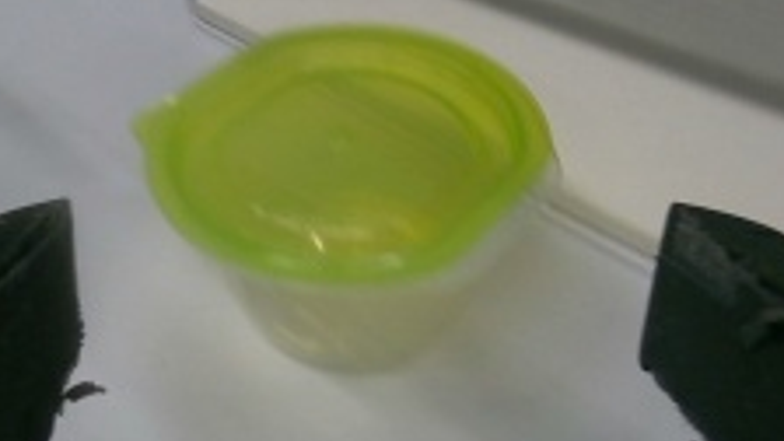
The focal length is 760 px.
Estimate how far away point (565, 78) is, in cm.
28.7
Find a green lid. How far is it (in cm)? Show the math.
Pixel: (344, 152)
Endpoints: (148, 170), (549, 139)
Span in the image = √((549 − 148)² + (170 − 139)²) = 402 px
Physical span ≈ 10.4 cm
Distance = focal length × physical span ÷ span in the image = 760 × 10.4 ÷ 402 = 19.7 cm
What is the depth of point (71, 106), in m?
0.338
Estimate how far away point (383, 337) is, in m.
0.232
